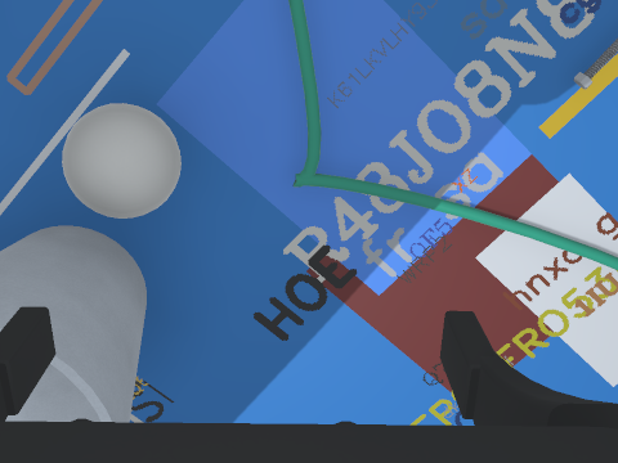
straight-line distance the cup at (77, 301) to the bolt at (609, 53) (cm): 22
farther from viewpoint the bolt at (609, 53) vs the cup at (77, 301): bolt
the ball at (121, 161) camera range (cm): 21
3D dist the spot at (506, 112) to the ball at (121, 161) (cm): 15
